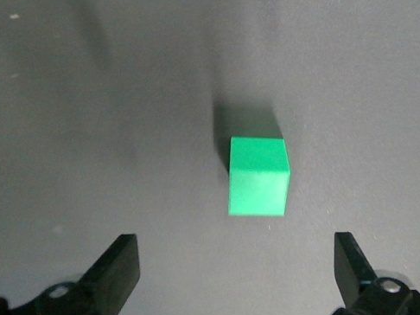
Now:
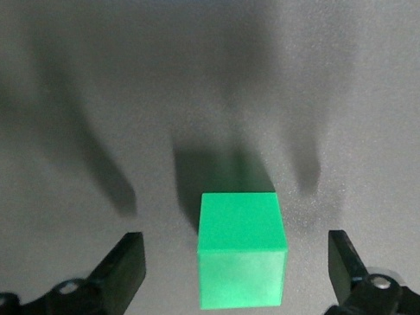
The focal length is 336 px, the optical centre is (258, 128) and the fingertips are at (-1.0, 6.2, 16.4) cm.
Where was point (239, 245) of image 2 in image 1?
[257, 168]
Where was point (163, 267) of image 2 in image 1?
[199, 193]
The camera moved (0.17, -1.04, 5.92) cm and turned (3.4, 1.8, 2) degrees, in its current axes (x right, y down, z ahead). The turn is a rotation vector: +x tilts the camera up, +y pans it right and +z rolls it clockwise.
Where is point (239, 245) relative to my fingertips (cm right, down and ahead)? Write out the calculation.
Match in image 1: (257, 168)
Lens distortion: small
Corrected for the turn = (257, 168) rotated by (-3.4, -1.8, -2) degrees = (248, 189)
Shift in y = 189 - 245 = -56 px
Pixels from centre = 189 - 128 = 61 px
Depth = (focal length * move down - pixels from centre * move ahead) / shift = (336 * (-1.04) - 61 * 5.92) / (-56) = (-349.44 - 361.12) / (-56) = -710.56 / (-56) = 12.7 cm
Right of the camera = (x - centre x) * depth / focal length = (239 - 258) * 12.7 / 336 = -0.7 cm
Down from the camera = (y - centre y) * depth / focal length = (245 - 128) * 12.7 / 336 = 4.4 cm
Offset = (right, down, depth) - fingertips = (-0.7, 4.4, 12.7) - (-1.0, 6.2, 16.4) = (0.3, -1.8, -3.7) cm
Between the fingers? no
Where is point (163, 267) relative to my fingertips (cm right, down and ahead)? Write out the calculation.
Match in image 1: (199, 193)
Lens distortion: small
Corrected for the turn = (199, 193) rotated by (-3.4, -1.8, -2) degrees = (190, 217)
Shift in y = 217 - 267 = -50 px
Pixels from centre = 217 - 128 = 89 px
Depth = (focal length * move down - pixels from centre * move ahead) / shift = (336 * (-1.04) - 89 * 5.92) / (-50) = (-349.44 - 526.88) / (-50) = -876.32 / (-50) = 17.5 cm
Right of the camera = (x - centre x) * depth / focal length = (163 - 258) * 17.5 / 336 = -4.9 cm
Down from the camera = (y - centre y) * depth / focal length = (267 - 128) * 17.5 / 336 = 7.2 cm
Offset = (right, down, depth) - fingertips = (-4.9, 7.2, 17.5) - (-1.0, 6.2, 16.4) = (-3.9, 1.0, 1.1) cm
Between the fingers? maybe
